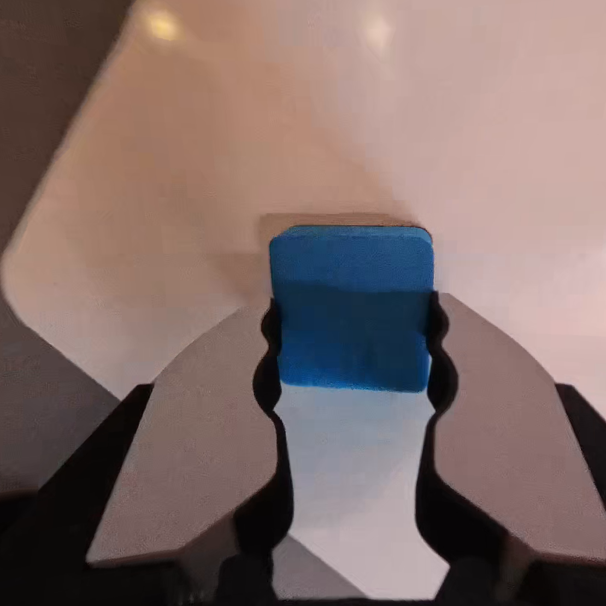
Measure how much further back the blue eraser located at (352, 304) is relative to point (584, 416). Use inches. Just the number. 2.2
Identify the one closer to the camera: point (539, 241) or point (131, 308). point (539, 241)
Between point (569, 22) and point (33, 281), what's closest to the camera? point (569, 22)
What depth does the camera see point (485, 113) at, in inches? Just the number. 5.0
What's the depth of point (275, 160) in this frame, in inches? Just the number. 5.9
